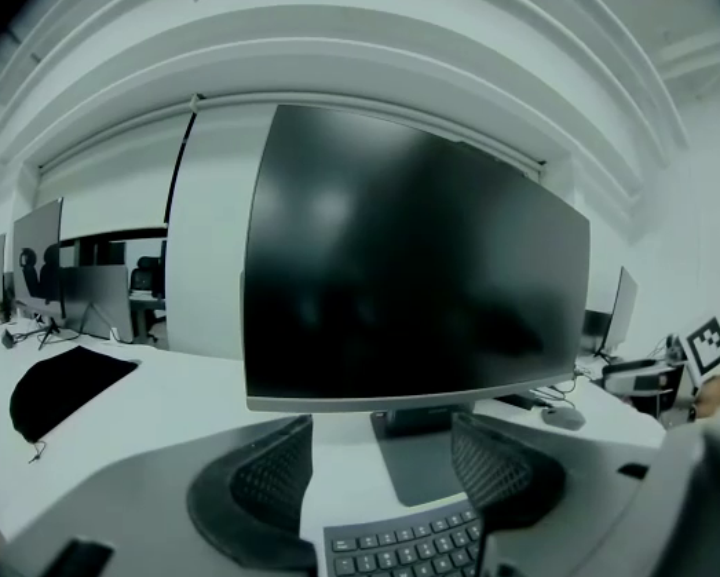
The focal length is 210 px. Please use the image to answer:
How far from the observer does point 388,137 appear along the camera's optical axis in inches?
7.95

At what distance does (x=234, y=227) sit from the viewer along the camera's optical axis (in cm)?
77.5

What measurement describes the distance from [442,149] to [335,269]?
186 mm

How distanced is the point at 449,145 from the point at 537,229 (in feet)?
0.56

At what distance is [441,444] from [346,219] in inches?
13.75

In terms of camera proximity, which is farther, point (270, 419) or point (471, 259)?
point (270, 419)

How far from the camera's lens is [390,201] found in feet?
0.67

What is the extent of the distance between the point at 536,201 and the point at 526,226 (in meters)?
0.05

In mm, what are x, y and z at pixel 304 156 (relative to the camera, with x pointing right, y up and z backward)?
(-56, 130, -190)

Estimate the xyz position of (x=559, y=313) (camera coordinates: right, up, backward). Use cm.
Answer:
(32.2, -3.2, -24.8)

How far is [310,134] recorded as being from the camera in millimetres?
190

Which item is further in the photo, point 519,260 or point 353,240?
point 519,260

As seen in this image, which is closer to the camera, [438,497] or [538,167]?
[438,497]

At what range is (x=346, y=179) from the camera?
7.76 inches

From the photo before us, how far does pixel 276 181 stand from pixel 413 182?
137mm

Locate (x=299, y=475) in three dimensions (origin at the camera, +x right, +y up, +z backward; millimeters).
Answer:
(-28, -77, -67)

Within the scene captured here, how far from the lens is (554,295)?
244 mm

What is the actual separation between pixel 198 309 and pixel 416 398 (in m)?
0.93

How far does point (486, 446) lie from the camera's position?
0.05 m

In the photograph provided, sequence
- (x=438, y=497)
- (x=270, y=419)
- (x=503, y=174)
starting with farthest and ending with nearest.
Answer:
(x=270, y=419) → (x=503, y=174) → (x=438, y=497)

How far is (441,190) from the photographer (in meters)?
0.21

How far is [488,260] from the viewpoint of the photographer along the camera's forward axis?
0.22 m

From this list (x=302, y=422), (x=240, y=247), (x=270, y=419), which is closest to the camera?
(x=302, y=422)
